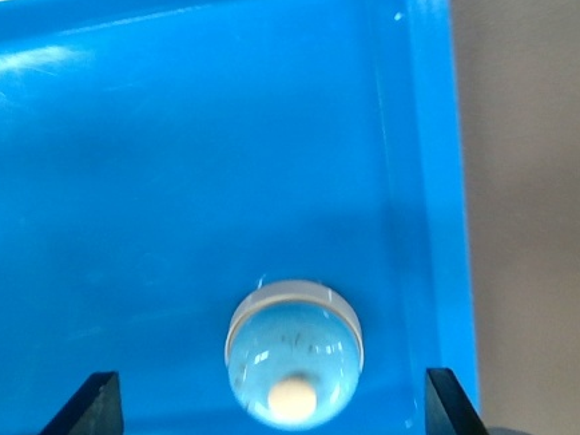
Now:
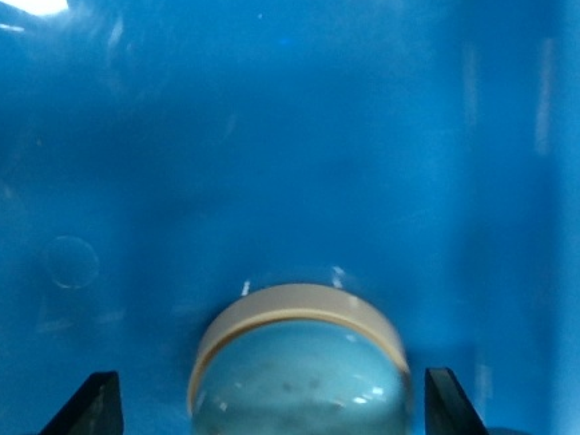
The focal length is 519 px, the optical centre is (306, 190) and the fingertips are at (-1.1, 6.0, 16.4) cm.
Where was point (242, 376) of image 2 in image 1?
[258, 335]
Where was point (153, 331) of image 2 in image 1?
[201, 312]
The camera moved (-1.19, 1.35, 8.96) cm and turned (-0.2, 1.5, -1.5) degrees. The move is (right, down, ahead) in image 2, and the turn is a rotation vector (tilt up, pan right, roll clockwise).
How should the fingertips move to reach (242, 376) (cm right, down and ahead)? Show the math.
In image 1: (258, 335)
Lens distortion: small
Corrected for the turn = (258, 335) rotated by (0.2, -1.5, 1.5) degrees = (241, 332)
Disparity in y = 332 - 376 = -44 px
Pixels from centre = 332 - 190 = 142 px
Depth = (focal length × move down - pixels from centre × move ahead) / disparity = (519 × 1.35 - 142 × 8.96) / (-44) = (700.65 - 1272.32) / (-44) = -571.67 / (-44) = 13.0 cm
Right of the camera = (x - centre x) × depth / focal length = (242 - 306) × 13.0 / 519 = -1.6 cm
Down from the camera = (y - centre y) × depth / focal length = (376 - 190) × 13.0 / 519 = 4.7 cm
From the fingertips = (right, down, depth) - fingertips = (-1.6, 4.7, 13.0) - (-1.1, 6.0, 16.4) = (-0.5, -1.3, -3.4) cm
Between the fingers? maybe
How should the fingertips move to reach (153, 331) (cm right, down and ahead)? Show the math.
In image 1: (201, 312)
Lens distortion: small
Corrected for the turn = (201, 312) rotated by (0.2, -1.5, 1.5) degrees = (184, 308)
Disparity in x = 184 - 153 = 31 px
Pixels from centre = 184 - 306 = -122 px
Depth = (focal length × move right - pixels from centre × move ahead) / disparity = (519 × (-1.19) - (-122) × 8.96) / 31 = (-617.61 - (-1093.12)) / 31 = 475.51 / 31 = 15.3 cm
Right of the camera = (x - centre x) × depth / focal length = (153 - 306) × 15.3 / 519 = -4.5 cm
Down from the camera = (y - centre y) × depth / focal length = (331 - 190) × 15.3 / 519 = 4.2 cm
From the fingertips = (right, down, depth) - fingertips = (-4.5, 4.2, 15.3) - (-1.1, 6.0, 16.4) = (-3.4, -1.8, -1.1) cm
Between the fingers? no
